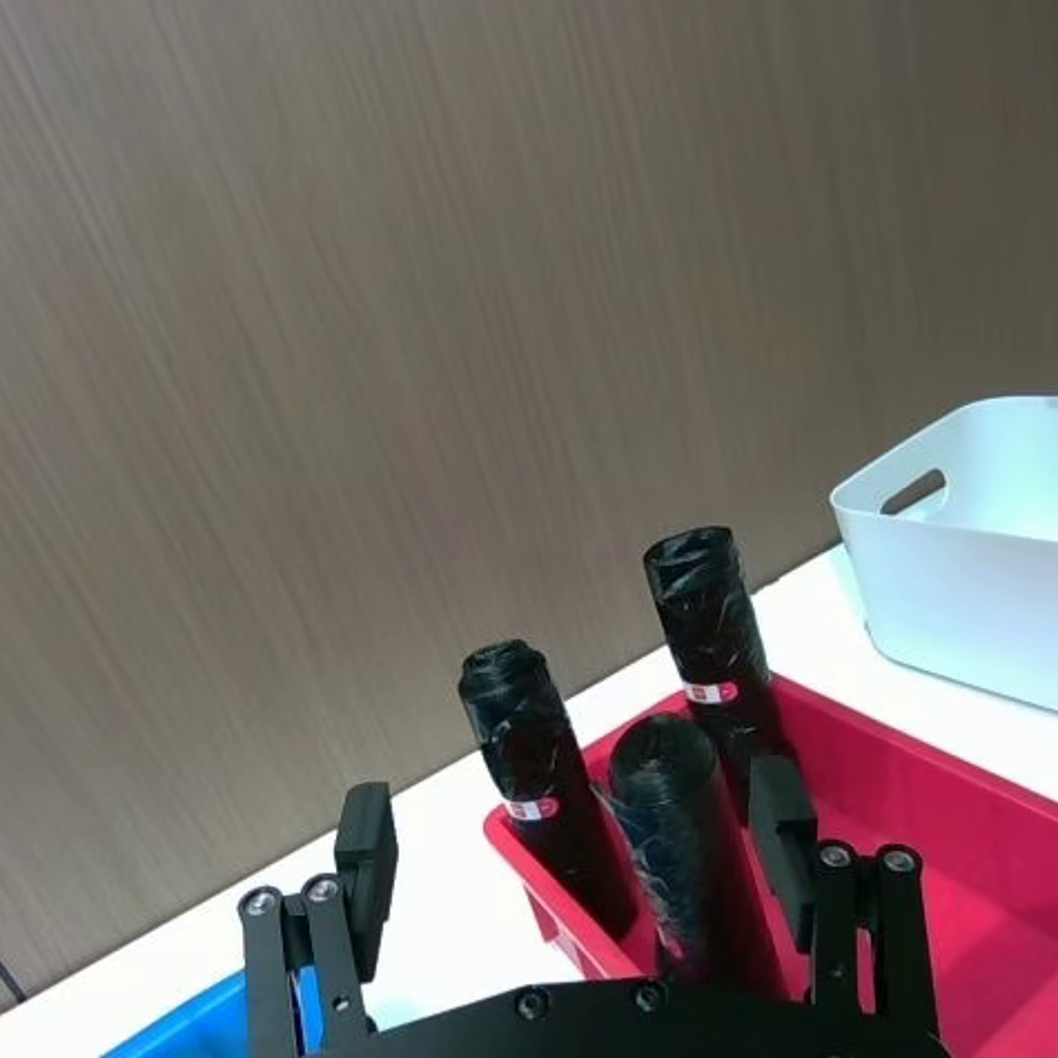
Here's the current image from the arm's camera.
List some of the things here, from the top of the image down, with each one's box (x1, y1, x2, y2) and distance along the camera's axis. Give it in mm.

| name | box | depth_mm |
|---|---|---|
| black plastic roll | [644, 526, 784, 820] | 420 |
| black plastic roll | [459, 639, 635, 933] | 380 |
| black plastic roll | [610, 715, 780, 993] | 280 |

